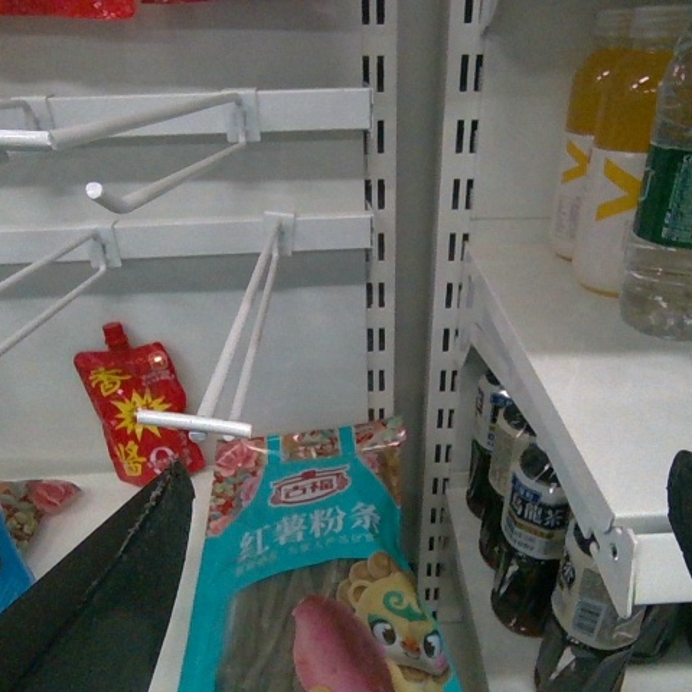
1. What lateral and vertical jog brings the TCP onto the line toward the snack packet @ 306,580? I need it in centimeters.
6.2 centimeters to the left, 30.2 centimeters down.
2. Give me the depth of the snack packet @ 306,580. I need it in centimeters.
Around 44.4 centimeters.
